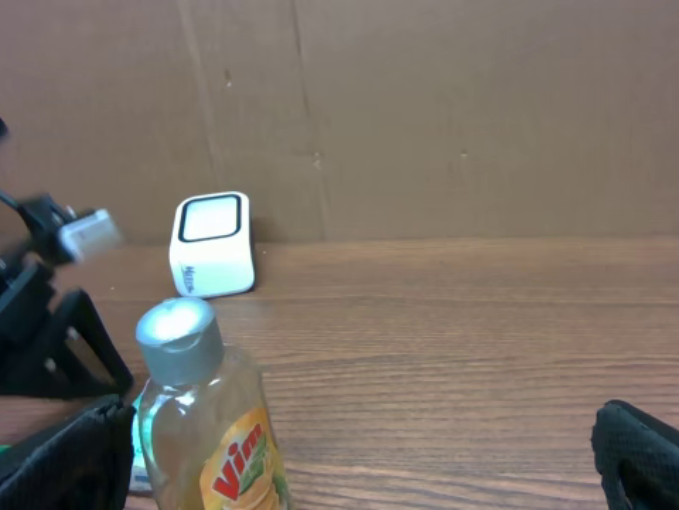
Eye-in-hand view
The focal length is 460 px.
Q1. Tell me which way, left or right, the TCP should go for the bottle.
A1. Left

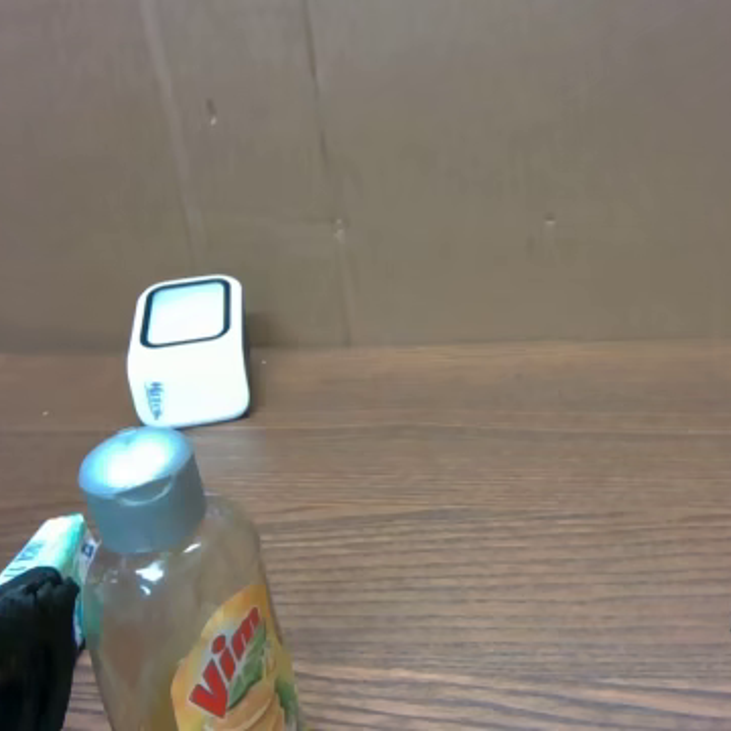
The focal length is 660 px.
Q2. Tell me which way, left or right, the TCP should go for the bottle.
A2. Left

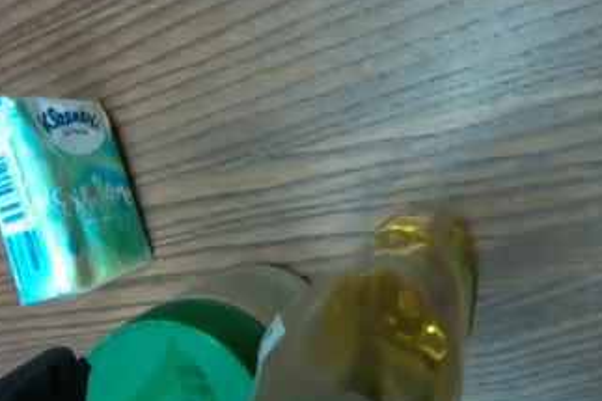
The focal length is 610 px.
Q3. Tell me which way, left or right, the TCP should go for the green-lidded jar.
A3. Left

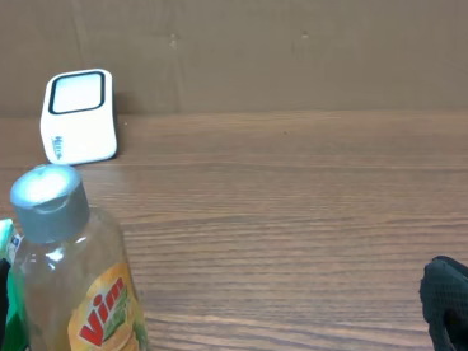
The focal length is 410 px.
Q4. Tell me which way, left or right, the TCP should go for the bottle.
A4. Left

